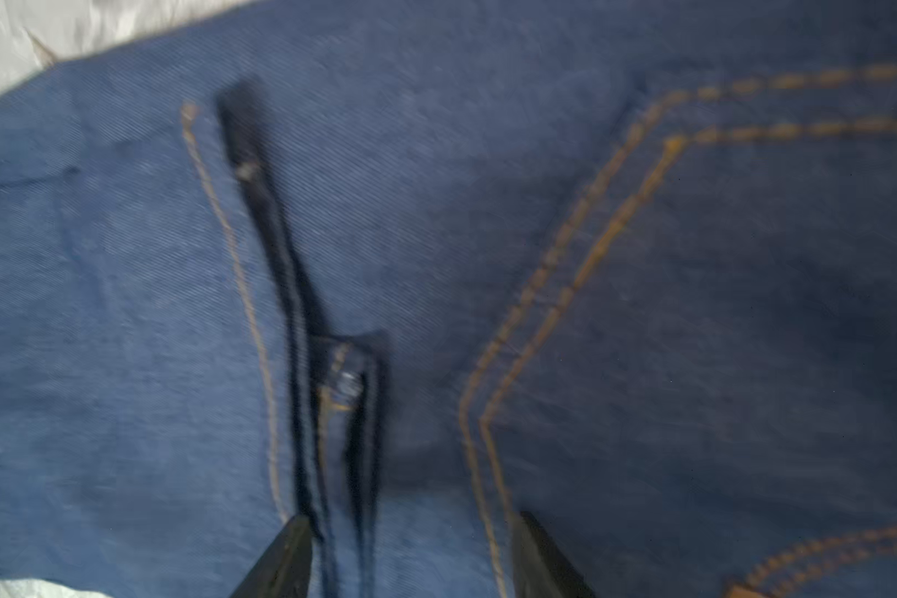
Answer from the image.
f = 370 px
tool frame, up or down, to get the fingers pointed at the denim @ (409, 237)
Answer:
up
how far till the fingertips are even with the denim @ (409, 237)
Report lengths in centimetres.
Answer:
~3 centimetres
